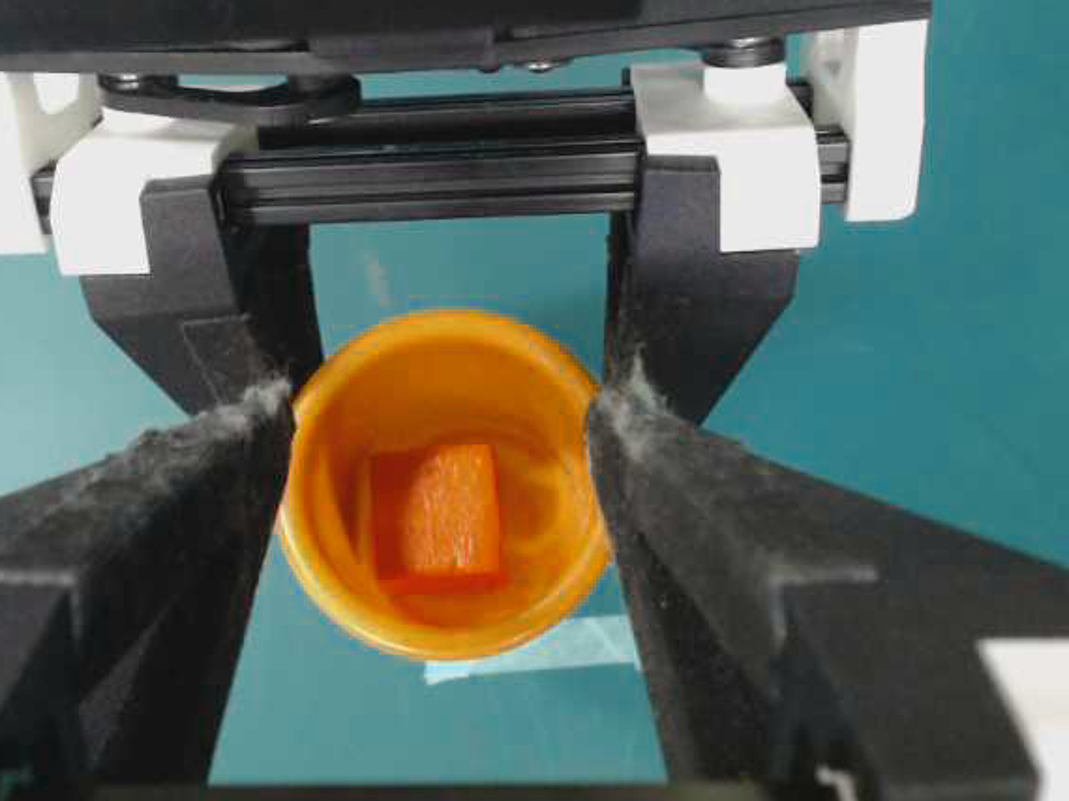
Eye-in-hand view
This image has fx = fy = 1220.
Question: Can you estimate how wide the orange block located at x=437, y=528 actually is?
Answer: ~18 millimetres

